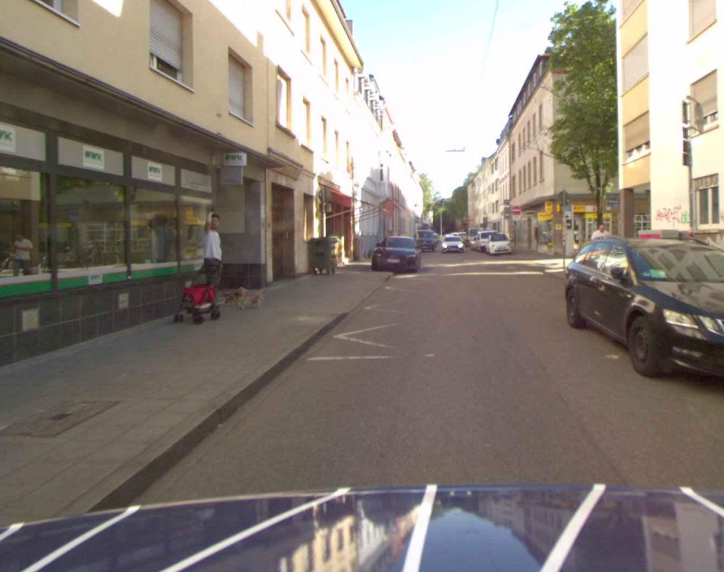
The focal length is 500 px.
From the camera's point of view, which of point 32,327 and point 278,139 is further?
point 278,139

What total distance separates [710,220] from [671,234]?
4.28 ft

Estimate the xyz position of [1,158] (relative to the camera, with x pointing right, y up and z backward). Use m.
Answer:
(-3.85, 1.43, -5.93)

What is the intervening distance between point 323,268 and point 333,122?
752 centimetres

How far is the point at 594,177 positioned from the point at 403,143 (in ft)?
89.8

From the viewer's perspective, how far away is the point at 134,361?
6.81m

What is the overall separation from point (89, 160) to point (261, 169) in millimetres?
5859

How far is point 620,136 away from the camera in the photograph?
17.5 metres

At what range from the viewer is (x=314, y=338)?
802cm

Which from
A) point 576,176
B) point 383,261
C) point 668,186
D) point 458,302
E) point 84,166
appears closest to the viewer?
point 84,166

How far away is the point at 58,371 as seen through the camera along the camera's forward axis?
644 cm

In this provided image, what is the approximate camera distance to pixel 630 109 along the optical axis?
1632cm

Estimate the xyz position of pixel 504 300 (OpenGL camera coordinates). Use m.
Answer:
(3.38, -0.34, -11.28)

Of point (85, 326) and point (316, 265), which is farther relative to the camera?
point (316, 265)

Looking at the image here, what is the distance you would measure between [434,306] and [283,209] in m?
7.19

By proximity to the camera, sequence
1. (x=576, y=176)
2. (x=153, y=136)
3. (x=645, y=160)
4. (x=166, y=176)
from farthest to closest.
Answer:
(x=576, y=176), (x=645, y=160), (x=166, y=176), (x=153, y=136)

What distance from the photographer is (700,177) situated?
1183 cm

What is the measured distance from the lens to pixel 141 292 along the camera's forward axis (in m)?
8.49

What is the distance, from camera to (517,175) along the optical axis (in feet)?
148

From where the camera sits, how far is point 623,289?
552 centimetres

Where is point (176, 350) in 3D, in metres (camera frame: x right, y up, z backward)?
(-2.46, -0.84, -7.39)

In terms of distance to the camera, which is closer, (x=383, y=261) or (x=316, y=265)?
(x=316, y=265)

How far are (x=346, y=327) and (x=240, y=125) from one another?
565 cm
